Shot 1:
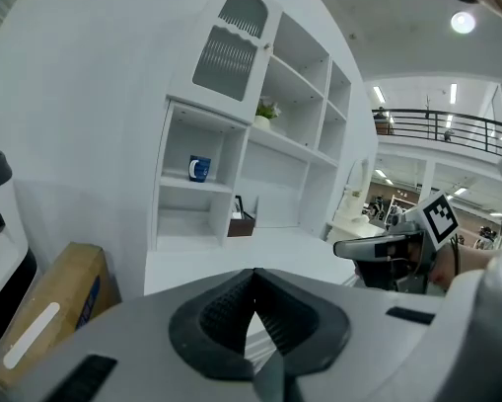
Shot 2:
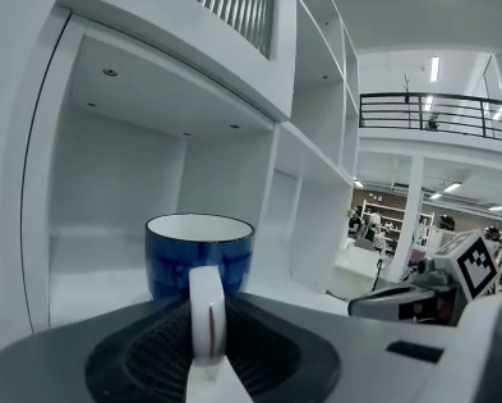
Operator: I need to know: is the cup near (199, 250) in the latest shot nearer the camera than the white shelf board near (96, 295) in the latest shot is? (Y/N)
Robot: Y
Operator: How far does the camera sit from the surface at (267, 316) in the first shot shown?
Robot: ~0.092 meters
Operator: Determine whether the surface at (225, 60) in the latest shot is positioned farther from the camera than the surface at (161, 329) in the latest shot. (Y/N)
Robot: Y
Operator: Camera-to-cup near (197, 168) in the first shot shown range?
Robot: ~0.502 meters
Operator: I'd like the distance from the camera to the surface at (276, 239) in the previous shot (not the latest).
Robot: ~0.837 meters
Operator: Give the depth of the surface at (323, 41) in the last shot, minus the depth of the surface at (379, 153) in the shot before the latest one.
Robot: -2.739 meters
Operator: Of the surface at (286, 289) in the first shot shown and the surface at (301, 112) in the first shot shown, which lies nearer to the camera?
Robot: the surface at (286, 289) in the first shot shown
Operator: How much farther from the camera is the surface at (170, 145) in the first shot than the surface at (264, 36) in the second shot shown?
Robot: 0.373 meters
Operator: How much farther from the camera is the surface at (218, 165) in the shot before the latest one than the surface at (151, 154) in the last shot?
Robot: 0.366 meters
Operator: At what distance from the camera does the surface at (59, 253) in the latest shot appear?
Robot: ~0.184 meters
